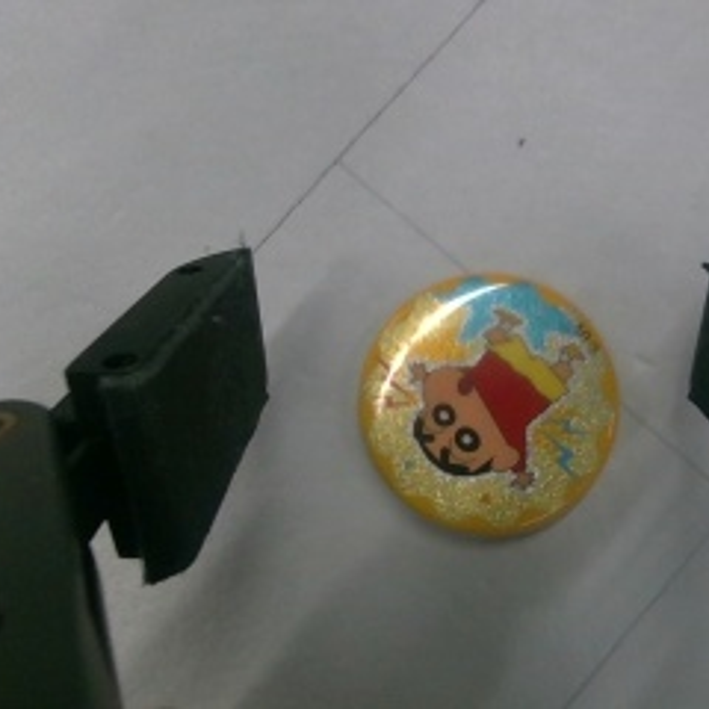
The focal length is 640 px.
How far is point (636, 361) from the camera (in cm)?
11.2
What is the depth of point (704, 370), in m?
0.098
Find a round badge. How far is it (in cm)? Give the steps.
Location: (491, 391)
Opposite edges: (397, 311), (581, 495)
Apparent size = sqrt((581 - 397)^2 + (495 - 311)^2) = 260 px
Physical size ≈ 4.3 cm
Distance from the camera = focal length * physical size / apparent size = 640 * 4.3 / 260 = 10.6 cm
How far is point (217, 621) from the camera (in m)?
0.109
